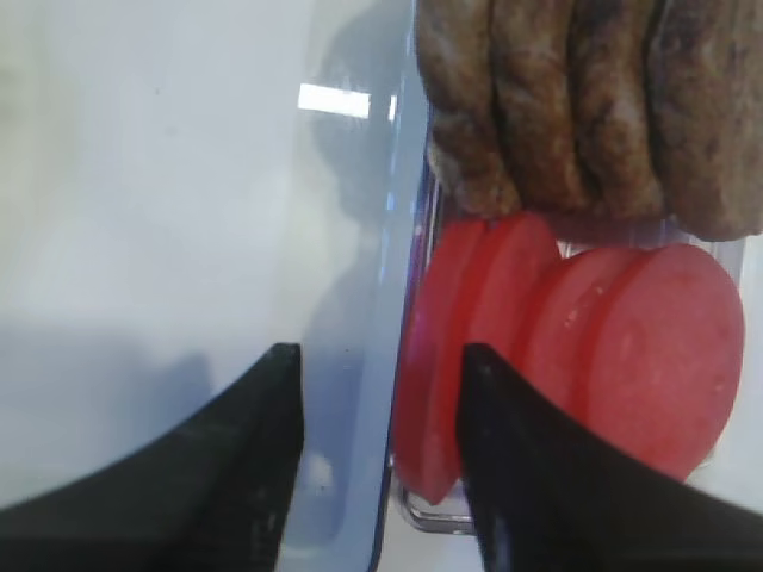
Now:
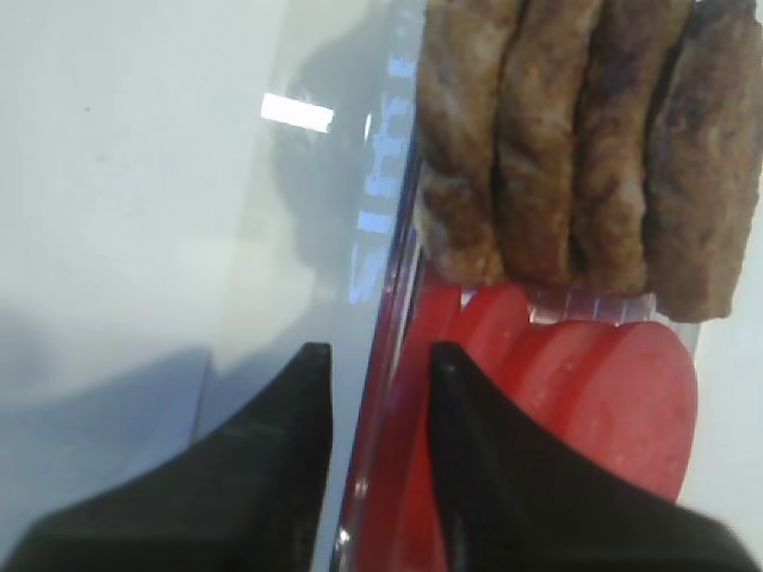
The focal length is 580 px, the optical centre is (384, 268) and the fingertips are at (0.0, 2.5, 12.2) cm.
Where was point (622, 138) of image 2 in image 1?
[612, 62]
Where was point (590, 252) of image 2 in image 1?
[600, 174]
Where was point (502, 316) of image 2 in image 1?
[525, 243]
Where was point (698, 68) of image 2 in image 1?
out of view
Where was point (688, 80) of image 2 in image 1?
[680, 3]
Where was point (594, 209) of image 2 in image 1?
[593, 131]
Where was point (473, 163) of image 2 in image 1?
[471, 98]
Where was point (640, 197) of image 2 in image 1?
[636, 115]
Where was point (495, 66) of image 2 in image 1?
[483, 9]
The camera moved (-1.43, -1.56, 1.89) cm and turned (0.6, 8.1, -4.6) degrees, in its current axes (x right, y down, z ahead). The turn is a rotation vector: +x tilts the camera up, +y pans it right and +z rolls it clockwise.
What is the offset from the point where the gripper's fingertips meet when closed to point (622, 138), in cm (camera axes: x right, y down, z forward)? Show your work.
Same point in image 1: (612, 62)
Lens distortion: small
With the camera's turn undone = (612, 62) rotated by (-0.6, -8.1, 4.6) degrees = (536, 93)
Shift in x = 536 − 622 = -86 px
Pixels from centre = 536 − 384 = 152 px
Depth = (focal length × move right − pixels from centre × move ahead) / shift = (580 × (-1.43) − 152 × 1.89) / (-86) = (-829.4 − 287.28) / (-86) = -1116.68 / (-86) = 13.0 cm
Right of the camera = (x − centre x) × depth / focal length = (622 − 384) × 13.0 / 580 = 5.3 cm
Down from the camera = (y − centre y) × depth / focal length = (138 − 268) × 13.0 / 580 = -2.9 cm
From the fingertips = (right, down, depth) − fingertips = (5.3, -2.9, 13.0) − (0.0, 2.5, 12.2) = (5.3, -5.4, 0.8) cm
Between the fingers? no
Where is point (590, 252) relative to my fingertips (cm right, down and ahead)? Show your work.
Same point in image 1: (600, 174)
Lens distortion: small
With the camera's turn undone = (600, 174) rotated by (-0.6, -8.1, 4.6) degrees = (517, 198)
Shift in x = 517 − 590 = -73 px
Pixels from centre = 517 − 384 = 133 px
Depth = (focal length × move right − pixels from centre × move ahead) / shift = (580 × (-1.43) − 133 × 1.89) / (-73) = (-829.4 − 251.37) / (-73) = -1080.77 / (-73) = 14.8 cm
Right of the camera = (x − centre x) × depth / focal length = (590 − 384) × 14.8 / 580 = 5.3 cm
Down from the camera = (y − centre y) × depth / focal length = (252 − 268) × 14.8 / 580 = -0.4 cm
From the fingertips = (right, down, depth) − fingertips = (5.3, -0.4, 14.8) − (0.0, 2.5, 12.2) = (5.3, -2.9, 2.6) cm
Between the fingers? no
